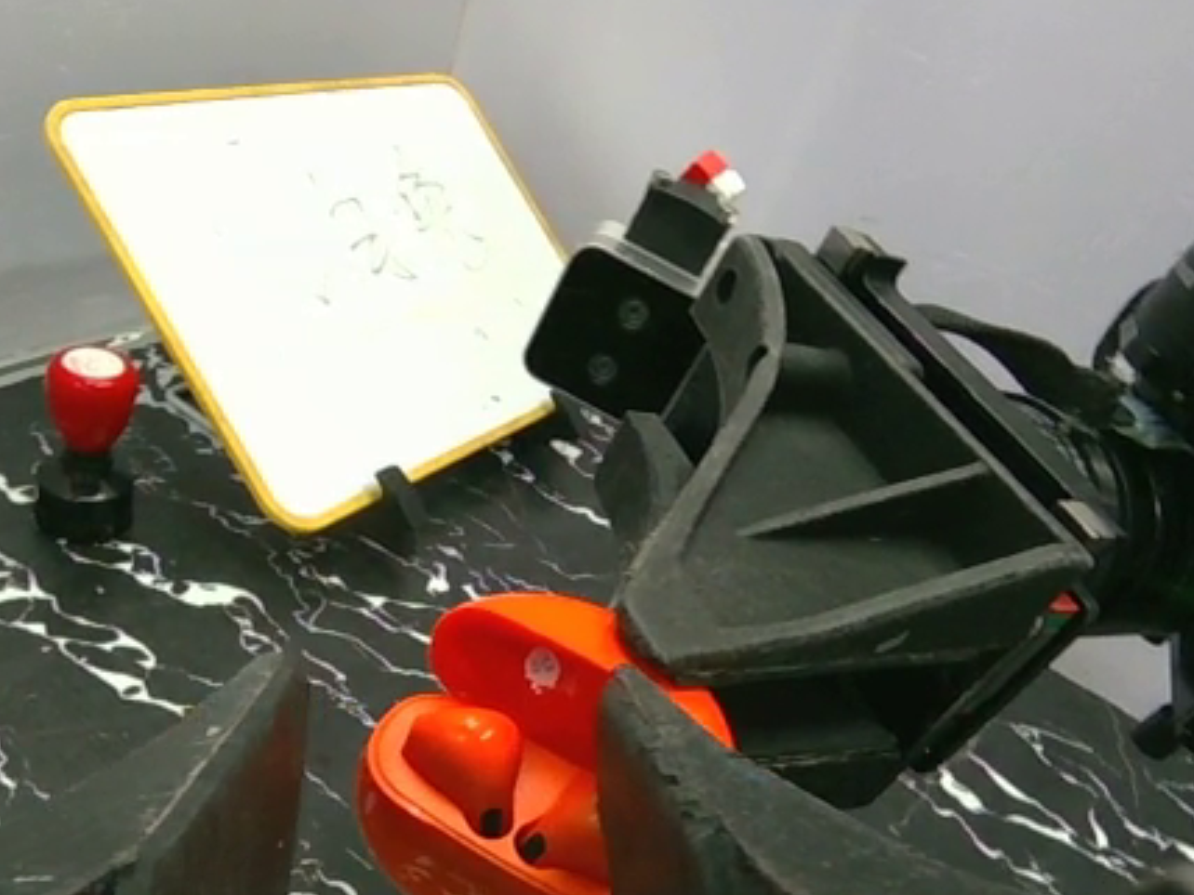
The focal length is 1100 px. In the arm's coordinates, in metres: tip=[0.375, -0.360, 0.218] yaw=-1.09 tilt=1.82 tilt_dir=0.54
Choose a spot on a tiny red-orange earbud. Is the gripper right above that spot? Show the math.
Tiny red-orange earbud: pixel (464, 748)
Going straight down, the gripper lands at: (439, 713)
Offset right in the image ≈ 0.004 m
Offset up in the image ≈ -0.005 m
Image right, in the arm's axes = (cos(yaw), sin(yaw)) = (cos(-1.09), sin(-1.09)) = (0.462, -0.887)
Image up, in the arm's axes = (-sin(yaw), cos(yaw)) = (0.887, 0.462)
Move = offset right * image right + offset up * image up = 0.004 * (0.462, -0.887) + (-0.005) * (0.887, 0.462) = (-0.003, -0.006) m
Goal = tip + move = (0.375, -0.360) + (-0.003, -0.006) = (0.372, -0.366) m
Length of the move = sqrt((-0.003)^2 + (-0.006)^2) = 0.007 m
Lined up (within 0.02 m)? 0.007 < 0.02, so yes
